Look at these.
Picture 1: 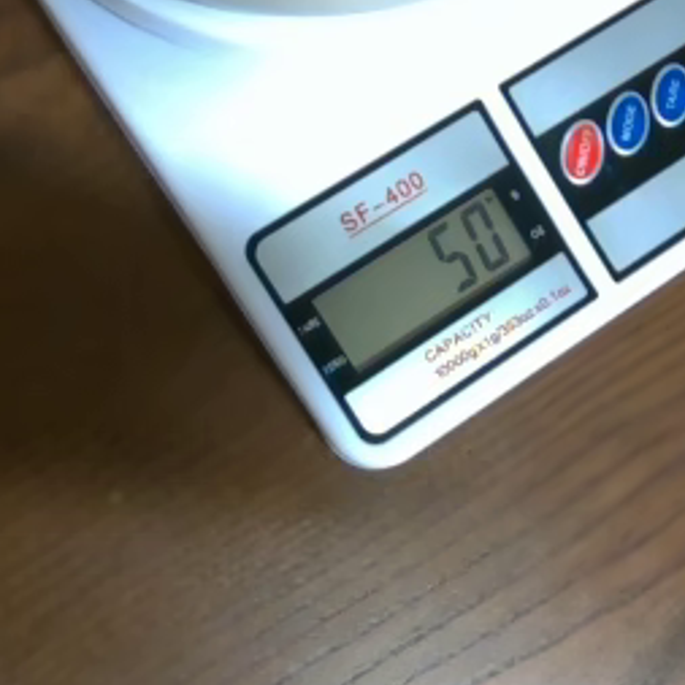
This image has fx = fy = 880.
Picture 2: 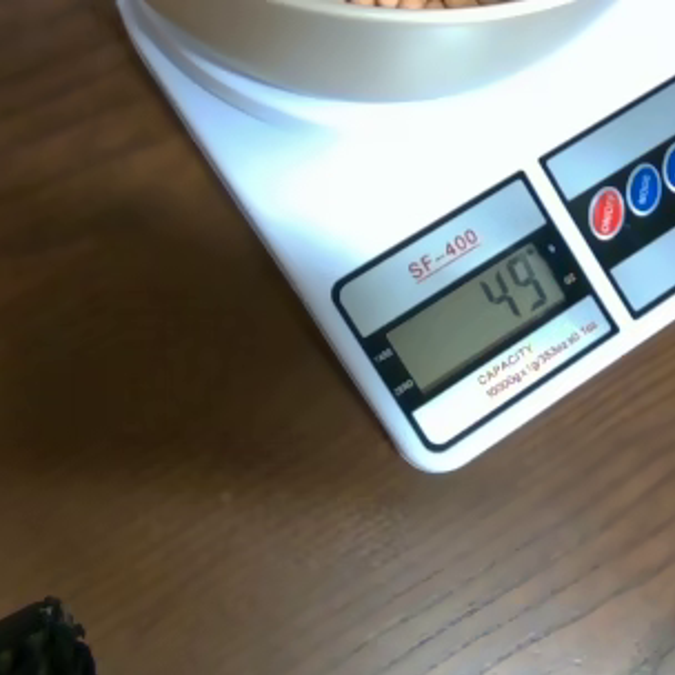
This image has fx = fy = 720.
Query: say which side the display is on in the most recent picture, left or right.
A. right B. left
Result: A. right
